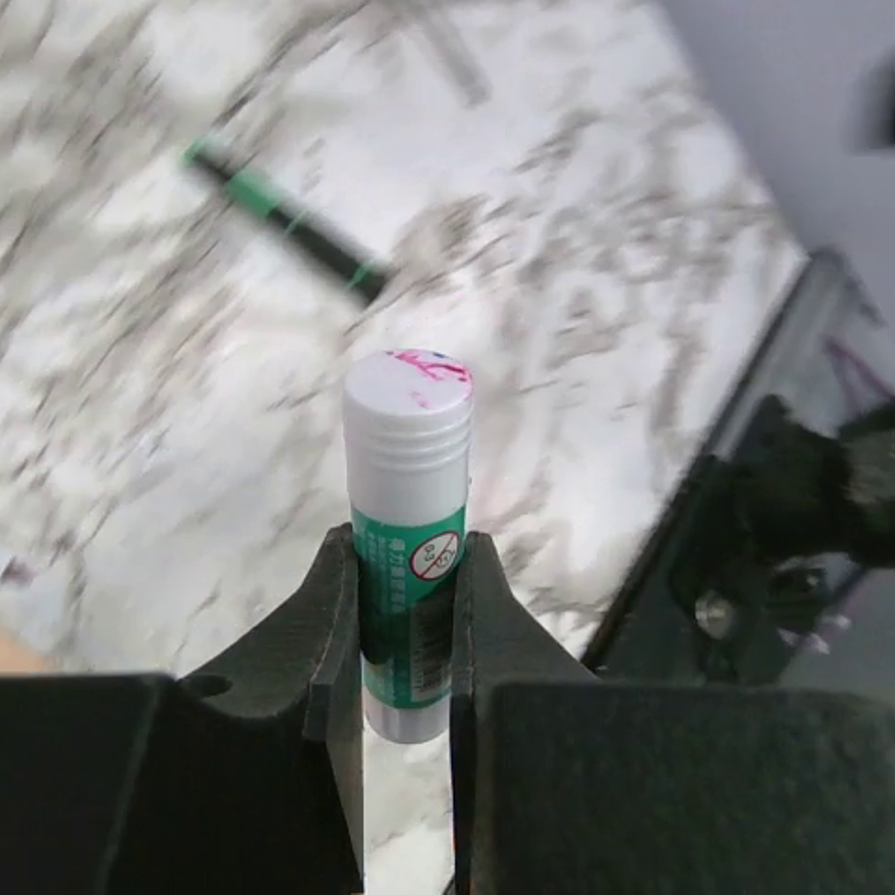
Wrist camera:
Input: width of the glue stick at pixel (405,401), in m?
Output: 0.018 metres
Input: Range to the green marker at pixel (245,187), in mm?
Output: 304 millimetres
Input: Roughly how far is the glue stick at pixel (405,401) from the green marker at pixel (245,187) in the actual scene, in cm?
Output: 24.0 centimetres
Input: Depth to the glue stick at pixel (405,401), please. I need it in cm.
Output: 10.4 centimetres
